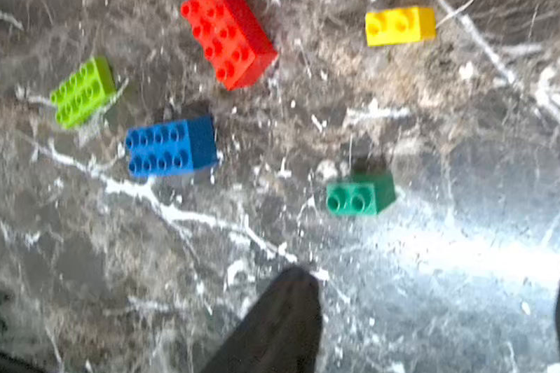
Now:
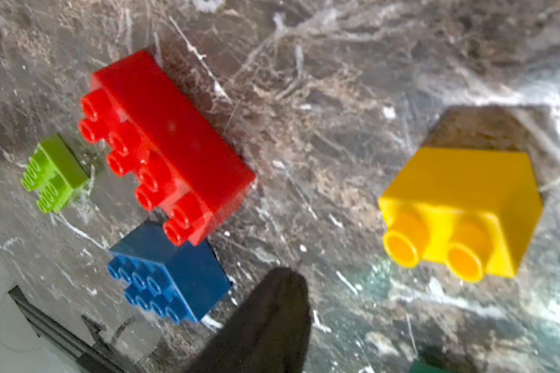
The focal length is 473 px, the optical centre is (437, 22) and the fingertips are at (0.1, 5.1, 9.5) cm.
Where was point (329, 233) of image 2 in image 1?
[316, 85]
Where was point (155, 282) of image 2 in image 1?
[171, 140]
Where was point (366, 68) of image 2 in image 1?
out of view
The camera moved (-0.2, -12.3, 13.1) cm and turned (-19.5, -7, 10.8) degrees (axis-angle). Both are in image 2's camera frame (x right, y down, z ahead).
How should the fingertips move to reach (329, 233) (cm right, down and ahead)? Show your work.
Same point in image 1: (316, 85)
Lens distortion: small
Corrected for the turn = (316, 85) rotated by (19.5, 7, -10.8) degrees = (374, -61)
Shift in y = -61 - 233 = -294 px
Pixels from centre = -61 - 22 = -83 px
Depth = (focal length × move down - pixels from centre × move ahead) / shift = (473 × (-12.3) - (-83) × 13.1) / (-294) = (-5817.9 - (-1087.3)) / (-294) = -4730.6 / (-294) = 16.1 cm
Right of the camera ≈ -3.7 cm
Down from the camera ≈ 6.7 cm
From the fingertips = (right, down, depth) - fingertips = (-3.7, 6.7, 16.1) - (0.1, 5.1, 9.5) = (-3.8, 1.6, 6.6) cm
If I closed now, would that point be between the fingertips? no
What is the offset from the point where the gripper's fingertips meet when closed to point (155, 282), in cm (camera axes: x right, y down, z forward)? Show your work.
Same point in image 1: (171, 140)
Lens distortion: small
Corrected for the turn = (171, 140) rotated by (19.5, 7, -10.8) degrees = (261, 13)
Shift in y = 13 - 282 = -269 px
Pixels from centre = 13 - 22 = -9 px
Depth = (focal length × move down - pixels from centre × move ahead) / shift = (473 × (-12.3) - (-9) × 13.1) / (-269) = (-5817.9 - (-117.9)) / (-269) = -5700 / (-269) = 21.2 cm
Right of the camera ≈ -12.7 cm
Down from the camera ≈ 10.9 cm
From the fingertips = (right, down, depth) - fingertips = (-12.7, 10.9, 21.2) - (0.1, 5.1, 9.5) = (-12.8, 5.8, 11.7) cm
If I closed now, would that point be between the fingertips? no
